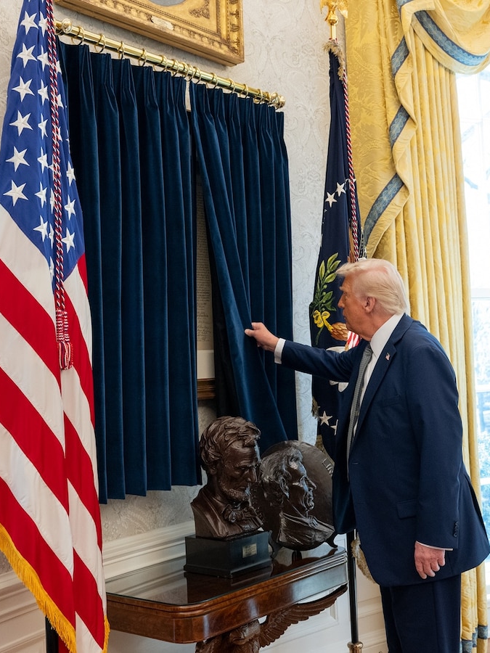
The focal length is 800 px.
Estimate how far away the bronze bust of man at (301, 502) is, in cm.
269.3
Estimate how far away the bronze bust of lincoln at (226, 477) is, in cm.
248.0
